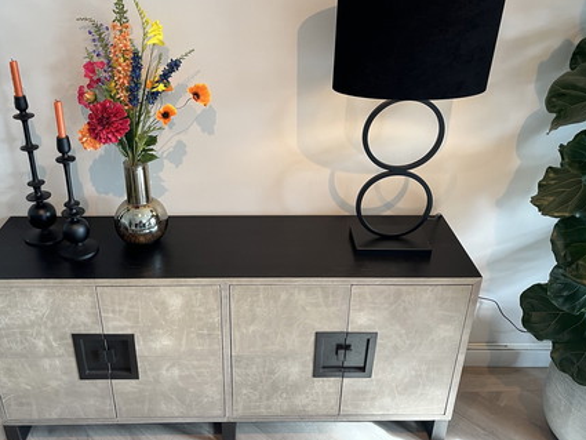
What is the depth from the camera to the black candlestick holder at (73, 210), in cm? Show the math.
Edges: (57, 138), (89, 260)
Actual span across the view ~ 38.3 cm
Span in pixels = sqrt((89 - 57)**2 + (260 - 138)**2) = 126 px
Focal length ~ 530 px
Depth = focal length * actual span / span in pixels = 530 * 38.3 / 126 = 161.1 cm
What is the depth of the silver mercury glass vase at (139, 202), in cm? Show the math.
Edges: (147, 164), (137, 245)
Actual span across the view ~ 24.9 cm
Span in pixels = sqrt((147 - 137)**2 + (245 - 164)**2) = 82 px
Depth = focal length * actual span / span in pixels = 530 * 24.9 / 82 = 160.9 cm
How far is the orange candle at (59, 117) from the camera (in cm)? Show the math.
Edges: (58, 100), (62, 138)
Actual span across the view ~ 10.8 cm
Span in pixels = sqrt((62 - 58)**2 + (138 - 100)**2) = 38 px
Depth = focal length * actual span / span in pixels = 530 * 10.8 / 38 = 150.6 cm
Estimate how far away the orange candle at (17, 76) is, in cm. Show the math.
Edges: (13, 60), (19, 96)
Actual span across the view ~ 10.6 cm
Span in pixels = sqrt((19 - 13)**2 + (96 - 60)**2) = 36 px
Depth = focal length * actual span / span in pixels = 530 * 10.6 / 36 = 156.1 cm
